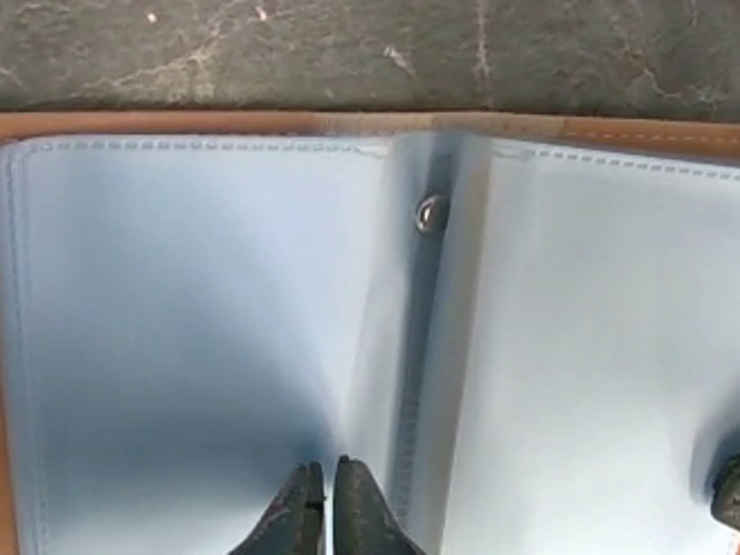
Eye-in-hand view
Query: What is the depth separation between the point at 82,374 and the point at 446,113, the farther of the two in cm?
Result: 2.1
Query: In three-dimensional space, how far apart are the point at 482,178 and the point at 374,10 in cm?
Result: 2.9
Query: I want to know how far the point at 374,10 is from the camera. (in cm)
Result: 13.5
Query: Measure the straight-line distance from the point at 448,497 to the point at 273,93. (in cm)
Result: 7.1
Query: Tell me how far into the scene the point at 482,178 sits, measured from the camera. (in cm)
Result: 13.5
